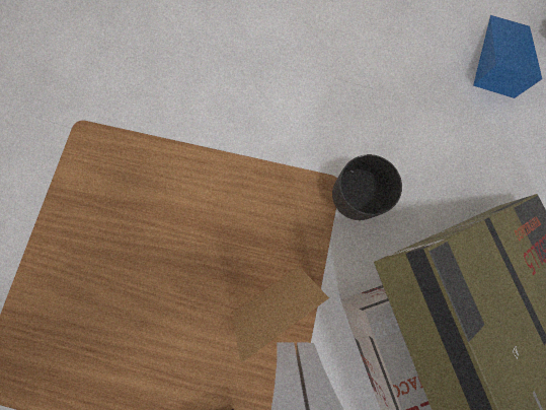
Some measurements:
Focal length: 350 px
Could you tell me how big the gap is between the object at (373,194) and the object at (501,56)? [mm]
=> 136
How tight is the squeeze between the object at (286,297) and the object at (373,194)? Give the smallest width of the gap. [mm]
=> 59
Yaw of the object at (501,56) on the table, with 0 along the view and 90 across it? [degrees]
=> 18
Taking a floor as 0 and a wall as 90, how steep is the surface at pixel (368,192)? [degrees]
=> 0
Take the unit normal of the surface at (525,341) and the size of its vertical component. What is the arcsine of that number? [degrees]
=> 52
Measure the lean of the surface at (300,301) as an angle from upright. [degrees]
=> 19
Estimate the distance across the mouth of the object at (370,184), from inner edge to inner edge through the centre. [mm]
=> 47
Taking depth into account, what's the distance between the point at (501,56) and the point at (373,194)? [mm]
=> 171
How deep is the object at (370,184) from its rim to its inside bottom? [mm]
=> 37
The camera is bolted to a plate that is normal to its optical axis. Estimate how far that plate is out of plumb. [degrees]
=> 80
